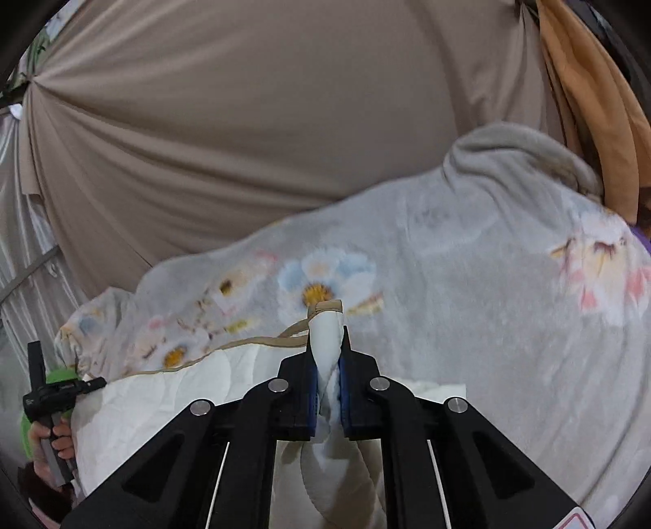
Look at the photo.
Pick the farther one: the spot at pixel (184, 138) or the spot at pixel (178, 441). the spot at pixel (184, 138)
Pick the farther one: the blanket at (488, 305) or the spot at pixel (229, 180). the spot at pixel (229, 180)
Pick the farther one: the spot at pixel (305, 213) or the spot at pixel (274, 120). the spot at pixel (305, 213)
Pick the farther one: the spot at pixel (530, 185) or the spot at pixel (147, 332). the spot at pixel (147, 332)
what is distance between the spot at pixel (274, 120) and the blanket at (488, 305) 0.473 m
